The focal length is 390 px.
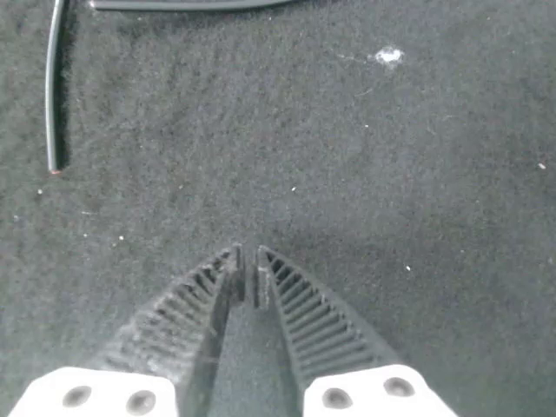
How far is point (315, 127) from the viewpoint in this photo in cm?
13.3

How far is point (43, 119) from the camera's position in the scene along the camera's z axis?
13.5 centimetres

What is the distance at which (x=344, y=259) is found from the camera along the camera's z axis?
129mm

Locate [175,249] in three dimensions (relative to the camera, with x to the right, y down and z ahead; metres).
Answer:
(-0.032, 0.016, 0.131)

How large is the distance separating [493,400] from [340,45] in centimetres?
12.6

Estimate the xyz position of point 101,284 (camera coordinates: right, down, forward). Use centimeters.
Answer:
(-5.7, 2.7, 13.1)

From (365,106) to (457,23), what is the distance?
4.5 cm

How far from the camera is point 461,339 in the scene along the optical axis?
0.418ft

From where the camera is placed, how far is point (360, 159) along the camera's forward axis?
13.2 centimetres

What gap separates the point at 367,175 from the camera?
13.1 centimetres

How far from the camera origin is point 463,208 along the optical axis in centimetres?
13.1

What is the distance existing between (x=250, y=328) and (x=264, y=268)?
1.07 inches

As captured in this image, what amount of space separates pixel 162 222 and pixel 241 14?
76 millimetres

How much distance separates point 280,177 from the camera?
0.131m

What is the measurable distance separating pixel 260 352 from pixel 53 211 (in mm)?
83

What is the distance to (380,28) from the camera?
13.5 cm

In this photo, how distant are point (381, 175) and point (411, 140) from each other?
1.6 centimetres

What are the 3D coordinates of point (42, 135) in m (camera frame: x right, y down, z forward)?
(-0.078, -0.023, 0.134)
